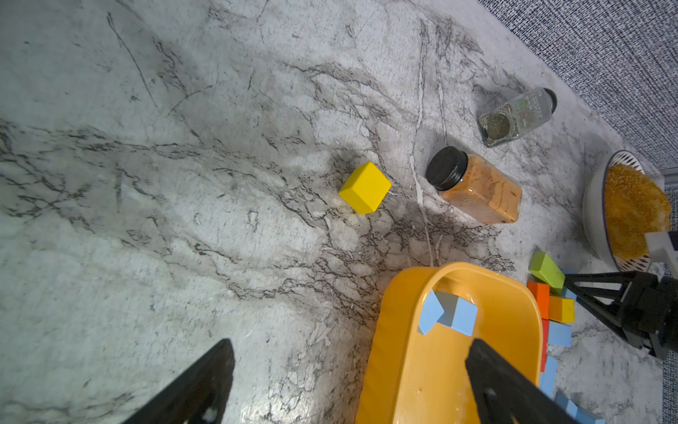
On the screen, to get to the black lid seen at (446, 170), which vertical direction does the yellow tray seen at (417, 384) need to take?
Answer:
up
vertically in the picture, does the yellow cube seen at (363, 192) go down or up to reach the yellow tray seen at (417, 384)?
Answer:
down
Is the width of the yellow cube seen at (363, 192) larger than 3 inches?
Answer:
no
